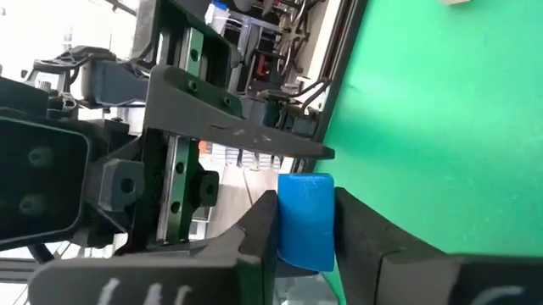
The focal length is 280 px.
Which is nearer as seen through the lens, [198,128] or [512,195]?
[198,128]

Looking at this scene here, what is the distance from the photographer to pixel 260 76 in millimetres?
3614

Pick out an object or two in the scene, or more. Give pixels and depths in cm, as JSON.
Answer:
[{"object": "blue block", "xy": [305, 222], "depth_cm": 9.1}]

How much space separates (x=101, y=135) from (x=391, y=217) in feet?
0.967

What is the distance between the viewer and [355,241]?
7.2 cm

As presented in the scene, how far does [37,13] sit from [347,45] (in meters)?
4.349

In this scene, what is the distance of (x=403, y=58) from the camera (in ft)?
1.112

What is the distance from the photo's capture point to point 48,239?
0.109 meters

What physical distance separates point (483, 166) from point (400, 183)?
9.2 centimetres

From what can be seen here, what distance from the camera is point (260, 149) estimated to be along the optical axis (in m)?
0.112

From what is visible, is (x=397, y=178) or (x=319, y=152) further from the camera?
(x=397, y=178)

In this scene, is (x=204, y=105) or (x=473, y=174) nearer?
(x=204, y=105)

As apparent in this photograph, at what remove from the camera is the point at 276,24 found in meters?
3.447

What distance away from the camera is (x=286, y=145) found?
0.362 ft

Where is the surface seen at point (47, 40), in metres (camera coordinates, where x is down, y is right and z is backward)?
(-1.382, -2.741, -3.295)

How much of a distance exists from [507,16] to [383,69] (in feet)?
0.510

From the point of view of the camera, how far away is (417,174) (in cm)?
28.6

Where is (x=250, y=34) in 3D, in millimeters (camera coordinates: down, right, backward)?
(-1481, -277, -3380)
